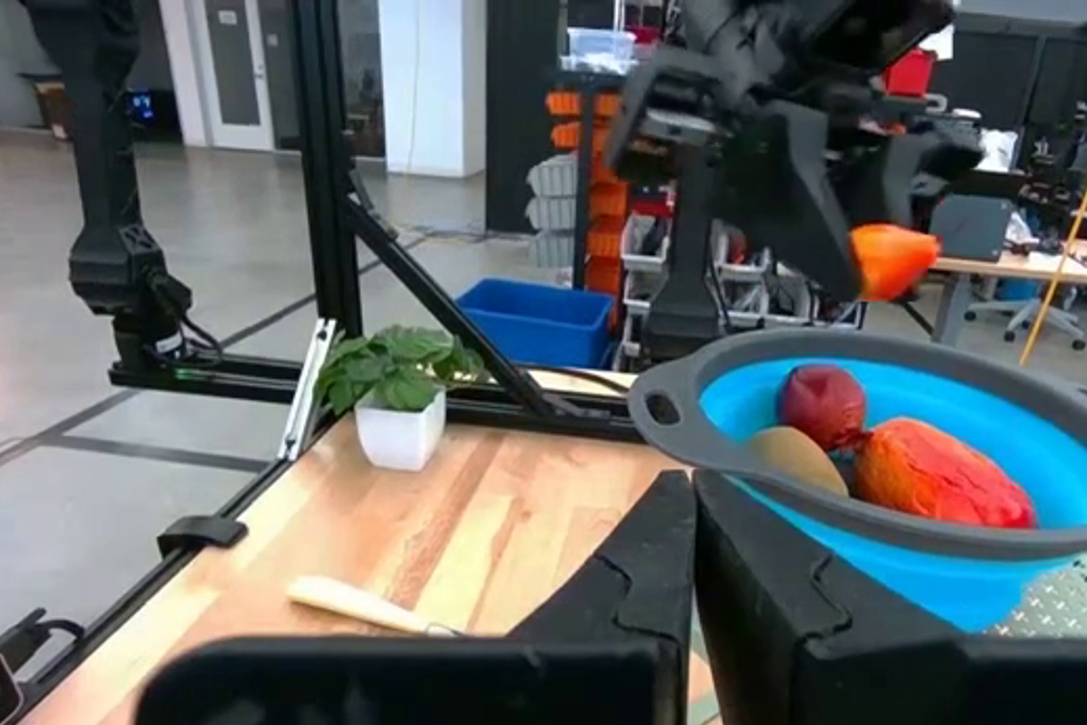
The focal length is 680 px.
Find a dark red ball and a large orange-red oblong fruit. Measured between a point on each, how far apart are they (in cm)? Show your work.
Dark red ball: at (822, 403), depth ≈ 35.9 cm
Large orange-red oblong fruit: at (935, 470), depth ≈ 31.2 cm
Offset in the image plane ≈ 4.8 cm
Depth offset = 35.9 − 31.2 = 4.7 cm
Total distance = √(offset in the image plane² + depth offset²) = √(4.8² + 4.7²) = 6.7 cm
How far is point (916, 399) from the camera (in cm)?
38.4
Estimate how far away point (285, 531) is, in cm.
55.7
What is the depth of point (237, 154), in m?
5.61
